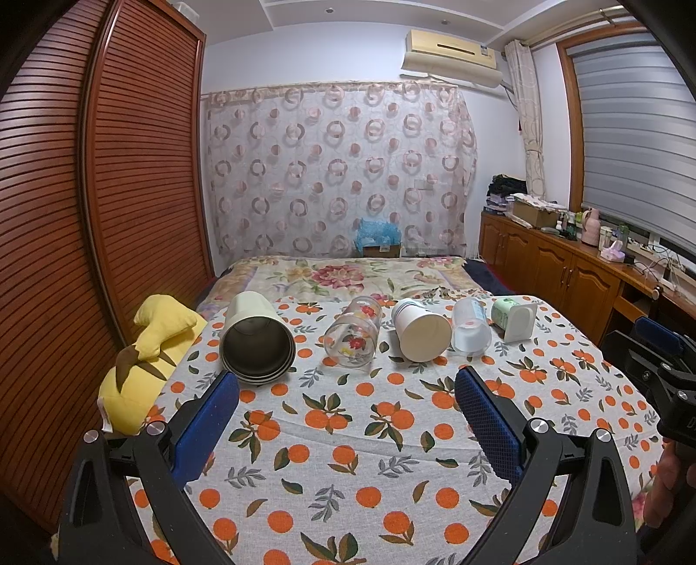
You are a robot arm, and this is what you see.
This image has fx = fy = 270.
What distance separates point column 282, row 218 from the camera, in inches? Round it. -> approx. 84 in
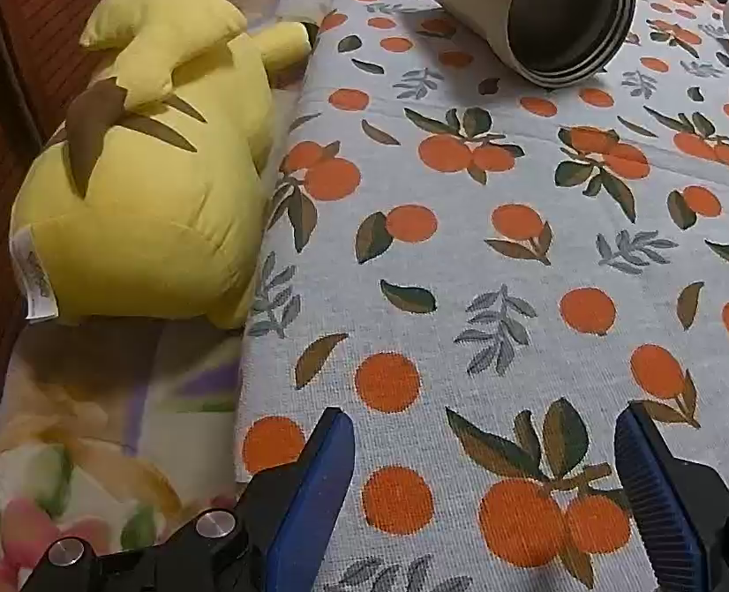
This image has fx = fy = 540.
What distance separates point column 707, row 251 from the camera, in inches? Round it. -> approx. 8 in
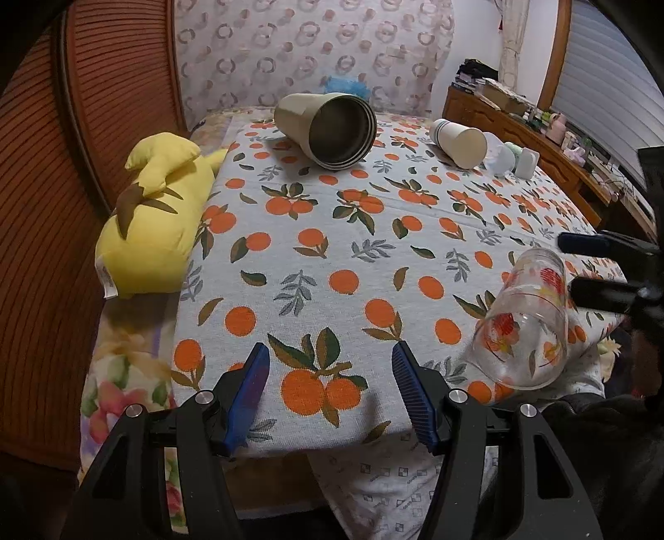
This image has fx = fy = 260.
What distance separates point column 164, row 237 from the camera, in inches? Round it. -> approx. 13 in
